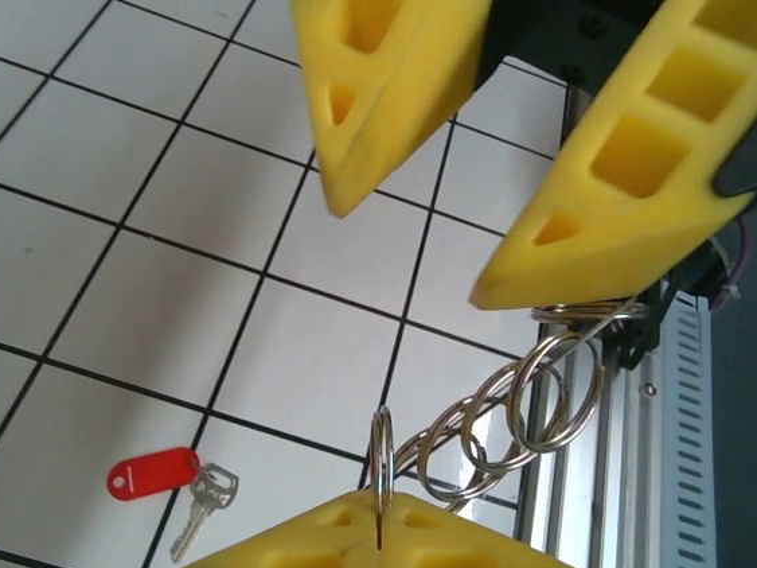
[request] Not the length, the width: how wide is the red-headed key near (168, 470)? In inches, please.
[reply] 0.8 inches.
[request] Please estimate the real-world length of the red-headed key near (168, 470), taking its longest visible dimension. In inches, please.
[reply] 1.9 inches.
[request] how far is the red-headed key near (168, 470) from the small silver key near (215, 485) in real life
In inches, please.
[reply] 1.1 inches.
[request] Give the depth of the red-headed key near (168, 470) relative to the camera. In inches, please.
[reply] 11.6 inches.
